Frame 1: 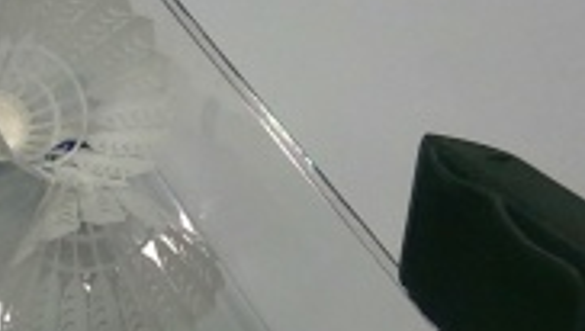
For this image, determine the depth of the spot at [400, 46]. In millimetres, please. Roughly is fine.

342

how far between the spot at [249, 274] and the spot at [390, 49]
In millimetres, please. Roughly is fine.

141

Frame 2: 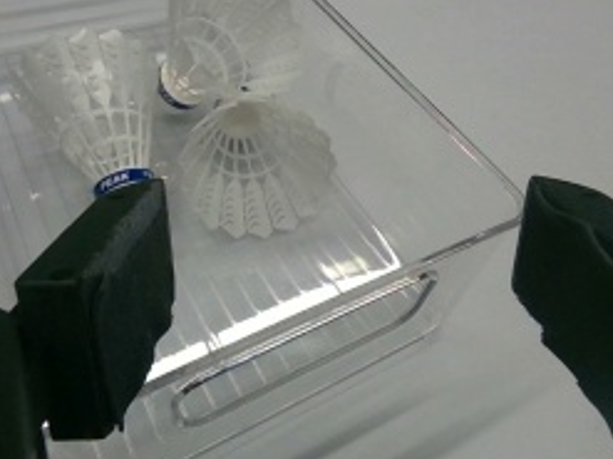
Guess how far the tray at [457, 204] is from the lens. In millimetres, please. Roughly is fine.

276

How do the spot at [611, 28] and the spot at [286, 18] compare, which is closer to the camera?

spot at [286, 18]

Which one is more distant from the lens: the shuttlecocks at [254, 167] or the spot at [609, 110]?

spot at [609, 110]

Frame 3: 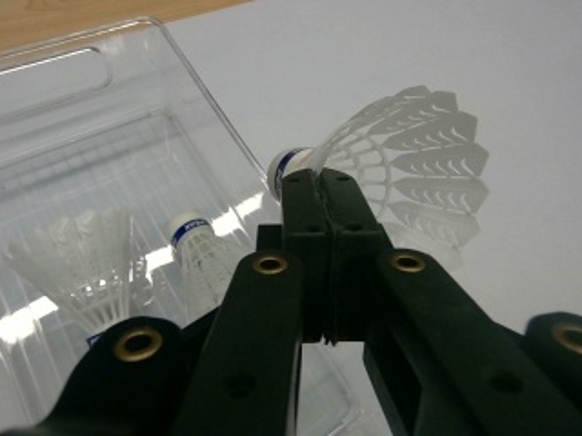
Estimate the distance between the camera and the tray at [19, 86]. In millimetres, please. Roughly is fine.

290

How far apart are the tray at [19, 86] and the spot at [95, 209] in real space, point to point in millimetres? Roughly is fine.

125

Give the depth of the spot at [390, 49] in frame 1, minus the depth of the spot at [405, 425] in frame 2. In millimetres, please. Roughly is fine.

138

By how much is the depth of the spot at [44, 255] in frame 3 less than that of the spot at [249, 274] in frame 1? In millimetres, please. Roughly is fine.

63

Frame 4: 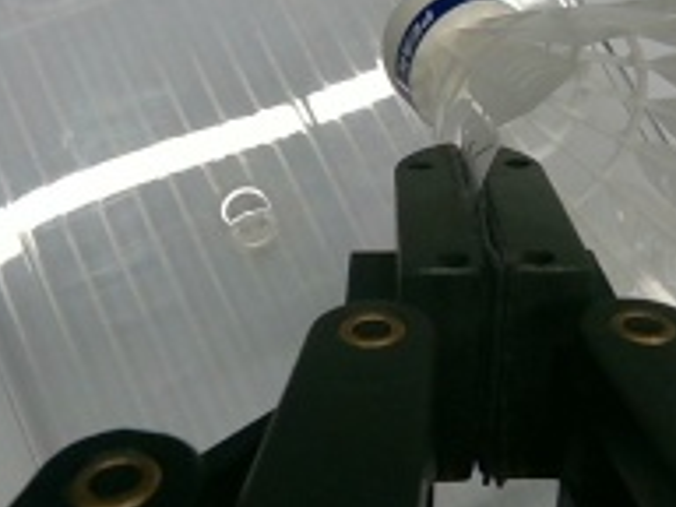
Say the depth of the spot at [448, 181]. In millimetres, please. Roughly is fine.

112

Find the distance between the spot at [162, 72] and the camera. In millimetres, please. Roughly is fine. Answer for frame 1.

213

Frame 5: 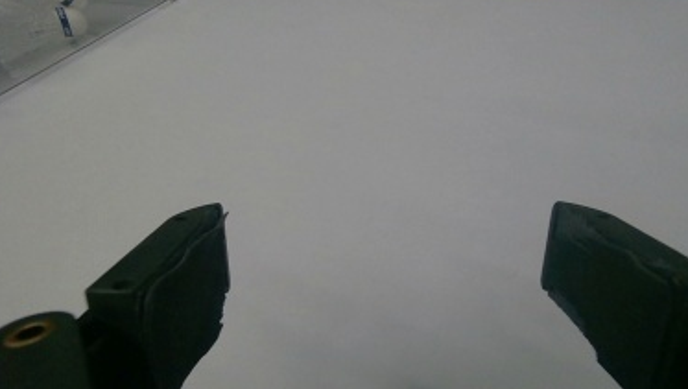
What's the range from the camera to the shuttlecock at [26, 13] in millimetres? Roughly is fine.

356

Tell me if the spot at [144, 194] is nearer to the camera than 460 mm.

Yes.

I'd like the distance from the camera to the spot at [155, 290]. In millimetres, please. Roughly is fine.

65

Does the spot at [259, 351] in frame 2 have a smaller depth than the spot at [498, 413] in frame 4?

No.

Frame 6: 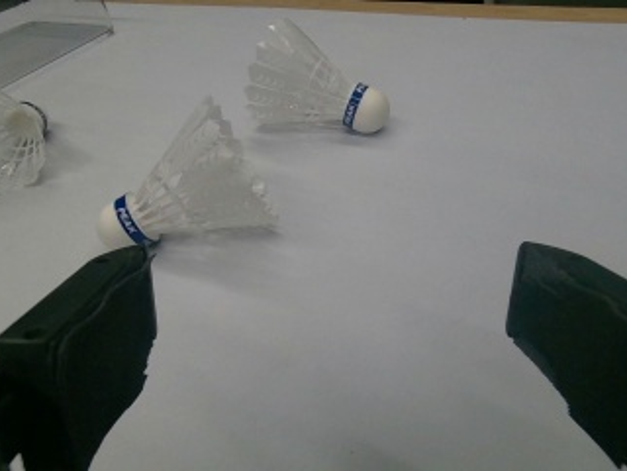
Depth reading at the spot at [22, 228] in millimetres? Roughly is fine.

223

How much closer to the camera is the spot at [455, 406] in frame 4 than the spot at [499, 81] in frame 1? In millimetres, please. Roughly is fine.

257

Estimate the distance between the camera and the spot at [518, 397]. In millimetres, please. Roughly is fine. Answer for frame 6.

140

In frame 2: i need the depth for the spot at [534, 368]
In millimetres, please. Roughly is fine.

223

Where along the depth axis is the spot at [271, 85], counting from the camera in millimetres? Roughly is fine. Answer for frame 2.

247

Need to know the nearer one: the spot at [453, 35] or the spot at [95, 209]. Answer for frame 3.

spot at [95, 209]

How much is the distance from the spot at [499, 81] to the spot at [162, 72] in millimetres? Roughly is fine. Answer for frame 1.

185

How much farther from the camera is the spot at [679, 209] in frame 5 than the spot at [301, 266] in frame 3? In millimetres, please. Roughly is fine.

86

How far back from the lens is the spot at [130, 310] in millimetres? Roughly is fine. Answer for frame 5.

62

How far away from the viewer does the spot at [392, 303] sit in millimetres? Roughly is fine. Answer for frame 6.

170

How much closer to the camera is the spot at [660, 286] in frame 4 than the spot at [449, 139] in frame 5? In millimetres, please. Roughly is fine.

70

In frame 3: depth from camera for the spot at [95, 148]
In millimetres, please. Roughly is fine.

276

